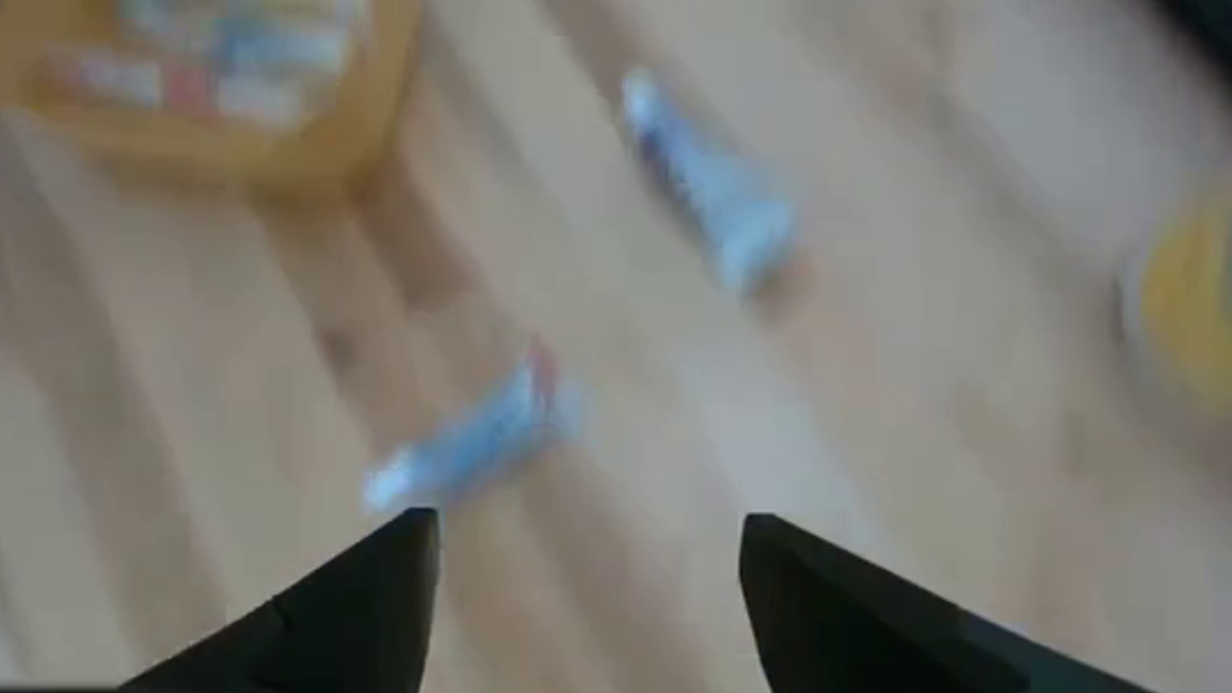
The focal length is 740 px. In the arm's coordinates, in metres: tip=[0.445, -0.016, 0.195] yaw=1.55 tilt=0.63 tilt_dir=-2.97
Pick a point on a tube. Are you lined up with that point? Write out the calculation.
Tube: pixel (705, 170)
Going straight down, the gripper lands at: (616, 587)
Offset right in the image ≈ 0.044 m
Offset up in the image ≈ 0.177 m
Image right, in the arm's axes = (cos(yaw), sin(yaw)) = (cos(1.55), sin(1.55)) = (0.021, 1.000)
Image up, in the arm's axes = (-sin(yaw), cos(yaw)) = (-1.000, 0.021)
Move = offset right * image right + offset up * image up = 0.044 * (0.021, 1.000) + 0.177 * (-1.000, 0.021) = (-0.176, 0.048) m
New position = tip + move = (0.445, -0.016) + (-0.176, 0.048) = (0.269, 0.032) m
Distance to move = sqrt((-0.176)^2 + 0.048^2) = 0.182 m
Lined up (within 0.02 m)? 0.182 >= 0.02, so no
